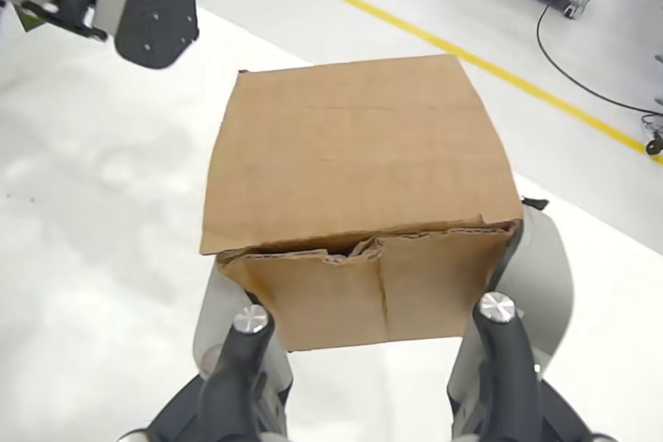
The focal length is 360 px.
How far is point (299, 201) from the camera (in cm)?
9.6
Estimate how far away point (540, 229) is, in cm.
9.5
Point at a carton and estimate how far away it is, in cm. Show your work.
Pixel: (359, 190)
Opposite edges: (203, 218), (516, 189)
Span in pixels = √((516 − 203)² + (218 − 189)²) = 314 px
True span ≈ 8.3 cm
Depth = focal length × true span / span in pixels = 360 × 8.3 / 314 = 9.5 cm
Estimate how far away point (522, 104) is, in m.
1.80
